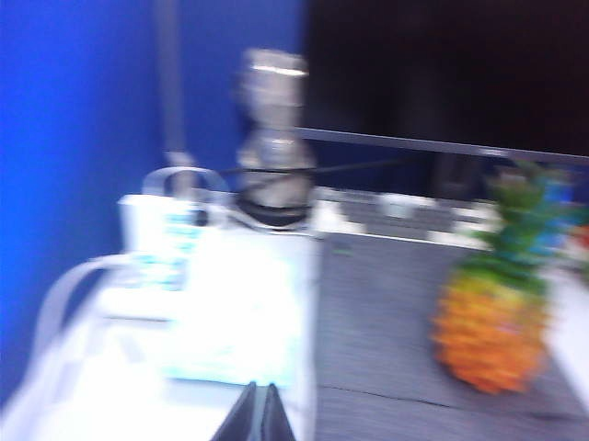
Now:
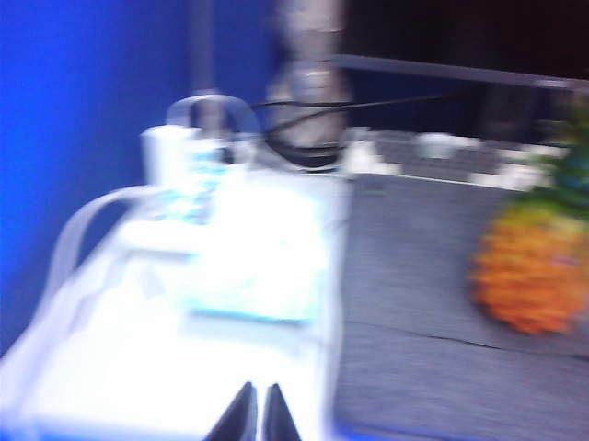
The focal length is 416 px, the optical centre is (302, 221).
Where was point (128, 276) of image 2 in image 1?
[105, 345]
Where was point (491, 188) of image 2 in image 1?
[449, 246]
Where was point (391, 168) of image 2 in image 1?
[356, 227]
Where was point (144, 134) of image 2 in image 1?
[122, 202]
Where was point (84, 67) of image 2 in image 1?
[70, 147]
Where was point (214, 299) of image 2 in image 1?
[195, 370]
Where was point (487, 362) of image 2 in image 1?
[449, 421]
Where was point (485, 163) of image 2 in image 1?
[441, 222]
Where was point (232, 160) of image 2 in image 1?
[205, 222]
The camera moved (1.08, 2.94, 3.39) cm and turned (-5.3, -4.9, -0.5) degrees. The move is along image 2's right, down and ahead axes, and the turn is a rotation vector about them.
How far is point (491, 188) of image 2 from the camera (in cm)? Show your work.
In image 1: (449, 246)
Lens distortion: small
Corrected for the turn = (449, 246) rotated by (5.3, 4.9, 0.5) degrees = (490, 209)
Shift in y = 209 − 188 = 21 px
Pixels from centre = 209 − 221 = -12 px
Depth = (focal length × move down − pixels from centre × move ahead) ÷ shift = (416 × 2.94 − (-12) × 3.39) ÷ 21 = (1223.04 − (-40.68)) ÷ 21 = 1263.72 ÷ 21 = 60.2 cm
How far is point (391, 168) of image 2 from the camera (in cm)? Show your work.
In image 1: (356, 227)
Lens distortion: small
Corrected for the turn = (356, 227) rotated by (5.3, 4.9, 0.5) degrees = (393, 189)
Shift in y = 189 − 168 = 21 px
Pixels from centre = 189 − 221 = -32 px
Depth = (focal length × move down − pixels from centre × move ahead) ÷ shift = (416 × 2.94 − (-32) × 3.39) ÷ 21 = (1223.04 − (-108.48)) ÷ 21 = 1331.52 ÷ 21 = 63.4 cm
